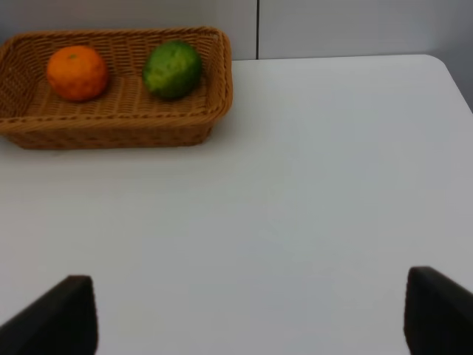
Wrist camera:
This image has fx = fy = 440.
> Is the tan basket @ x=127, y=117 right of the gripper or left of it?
Left.
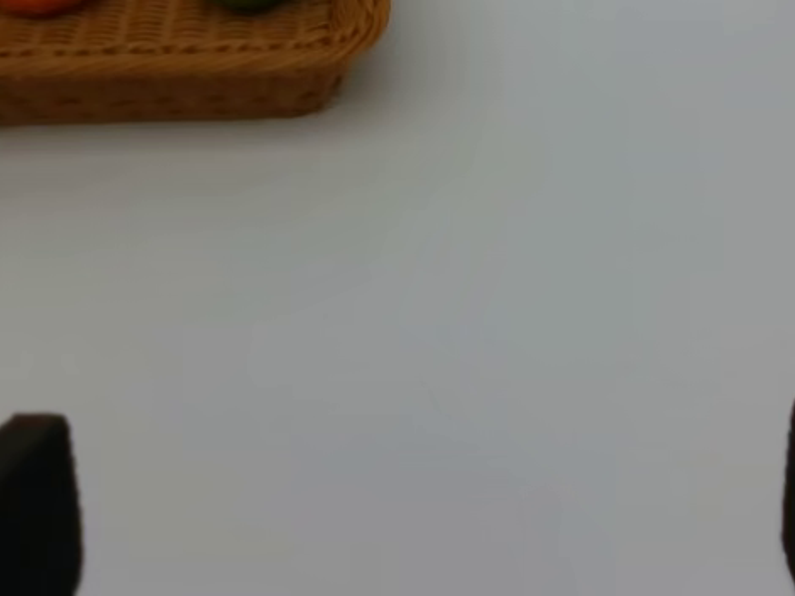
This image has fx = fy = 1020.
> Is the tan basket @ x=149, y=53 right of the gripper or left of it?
Left.
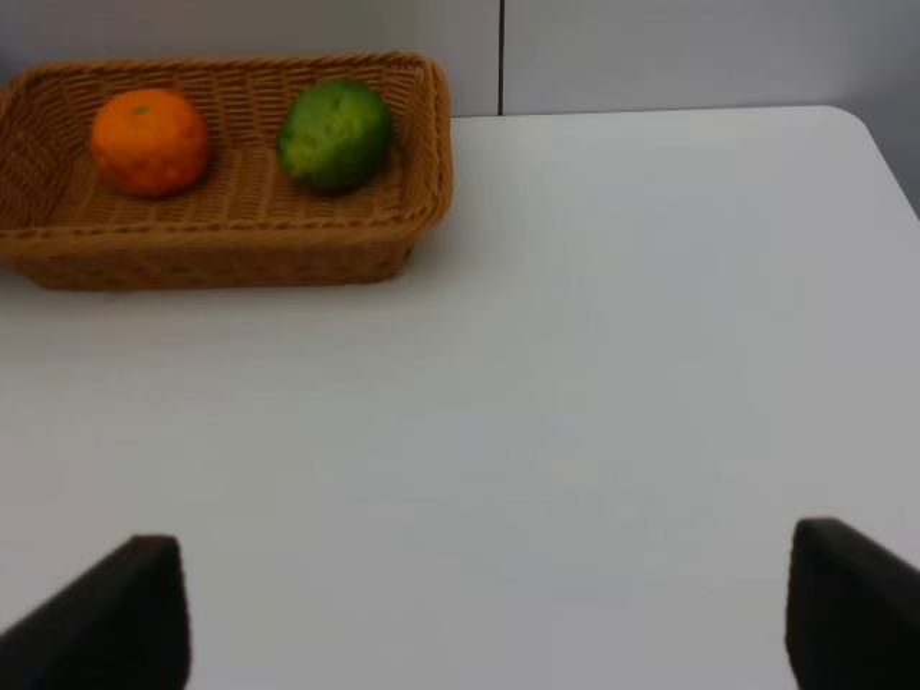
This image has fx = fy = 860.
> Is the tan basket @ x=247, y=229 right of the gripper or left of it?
Left.
